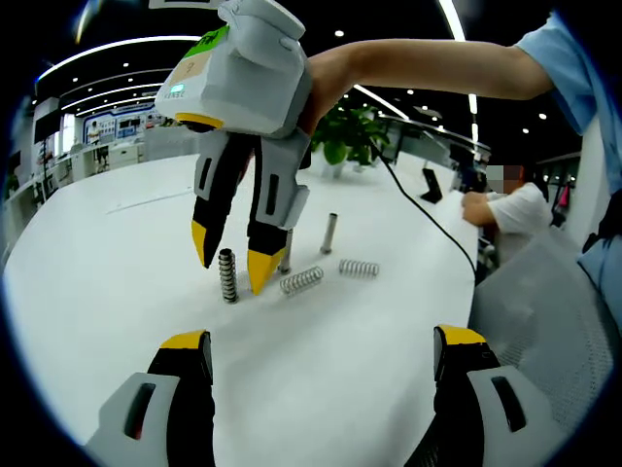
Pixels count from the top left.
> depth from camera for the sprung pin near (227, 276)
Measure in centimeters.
roughly 17.6 cm
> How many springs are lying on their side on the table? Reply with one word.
Two
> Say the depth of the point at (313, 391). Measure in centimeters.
roughly 12.6 cm
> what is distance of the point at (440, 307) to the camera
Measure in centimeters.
roughly 23.0 cm
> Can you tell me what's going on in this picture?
A person's arm holds a white and black gripper with yellow tips over metal springs and pins on a white table, in a large room with other people in the background.
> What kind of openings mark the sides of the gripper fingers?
Long rounded slots
